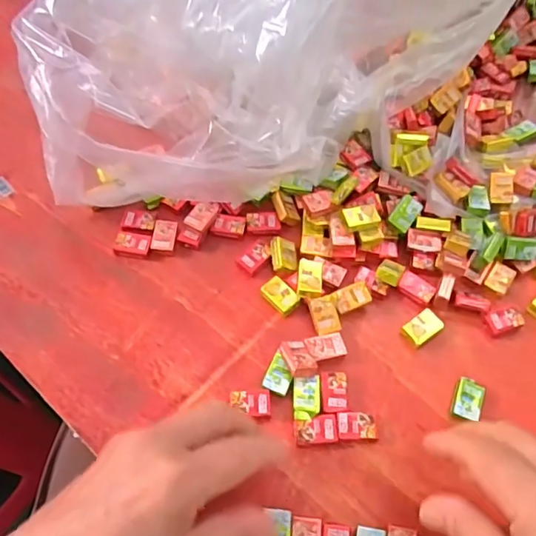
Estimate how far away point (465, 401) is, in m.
0.332
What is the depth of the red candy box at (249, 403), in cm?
32.7
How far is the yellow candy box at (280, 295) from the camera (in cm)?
36.7
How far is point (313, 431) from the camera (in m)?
0.315
